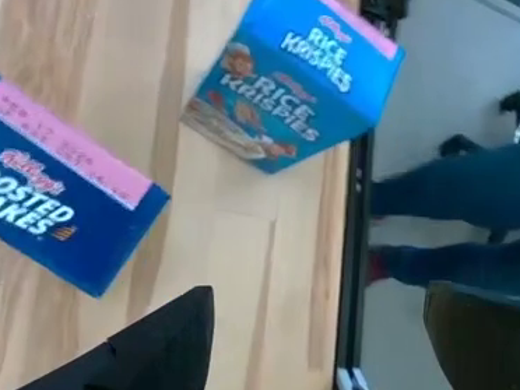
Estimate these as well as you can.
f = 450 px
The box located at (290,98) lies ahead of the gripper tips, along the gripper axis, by 12 centimeters.
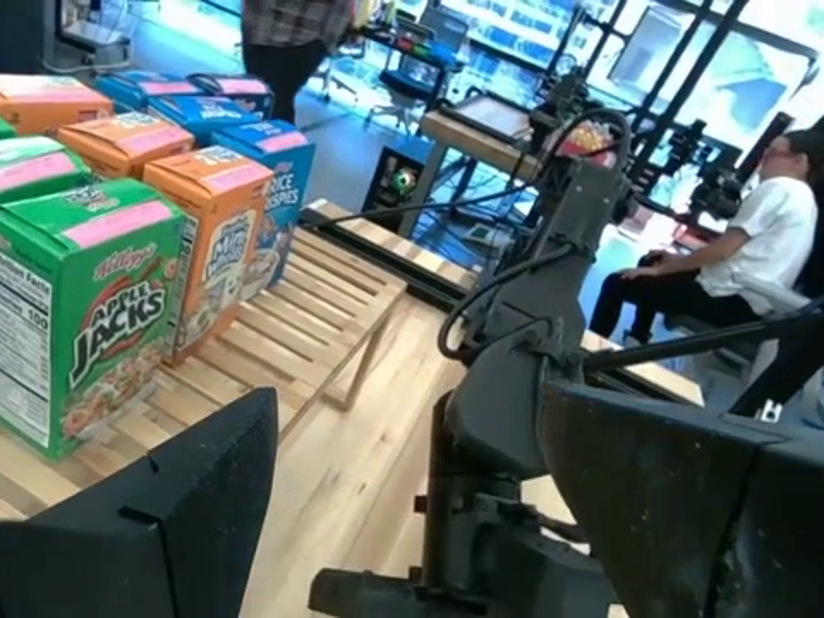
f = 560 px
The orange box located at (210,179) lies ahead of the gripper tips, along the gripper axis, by 20 centimeters.
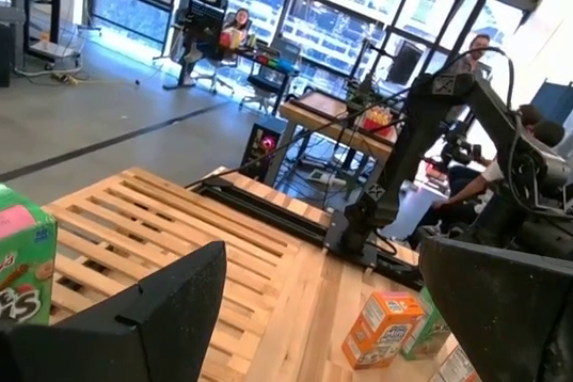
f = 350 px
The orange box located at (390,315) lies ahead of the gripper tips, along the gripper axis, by 29 centimeters.
